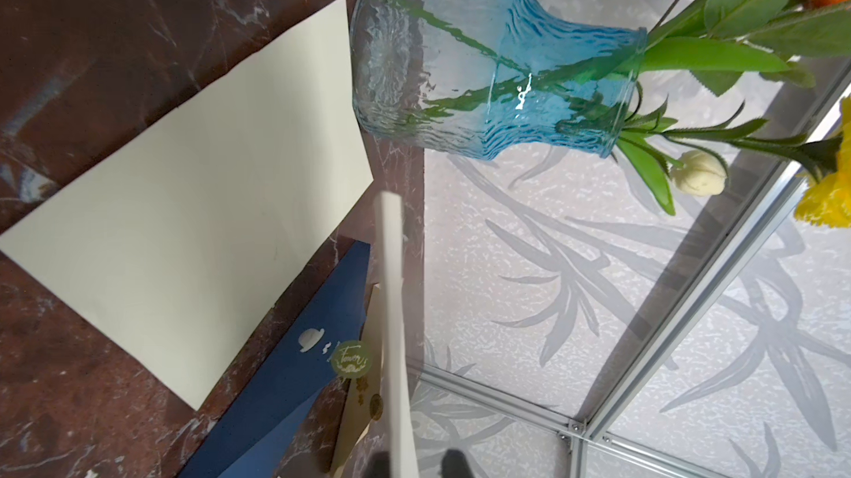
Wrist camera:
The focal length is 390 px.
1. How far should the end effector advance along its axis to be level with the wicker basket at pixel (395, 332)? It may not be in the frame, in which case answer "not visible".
not visible
